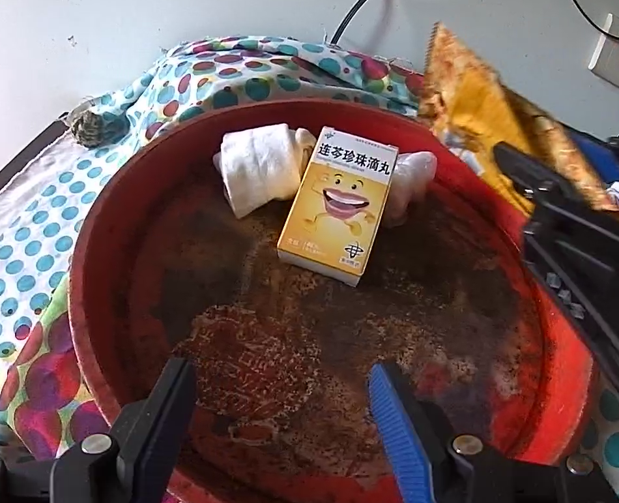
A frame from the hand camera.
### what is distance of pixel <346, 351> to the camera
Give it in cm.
roughly 21.8 cm

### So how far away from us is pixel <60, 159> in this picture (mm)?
roughly 504 mm

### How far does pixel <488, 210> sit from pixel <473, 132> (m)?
roughly 0.141 m

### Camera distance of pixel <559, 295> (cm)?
roughly 11.7 cm

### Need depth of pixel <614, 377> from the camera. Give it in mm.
roughly 95 mm

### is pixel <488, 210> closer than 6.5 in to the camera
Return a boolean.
false

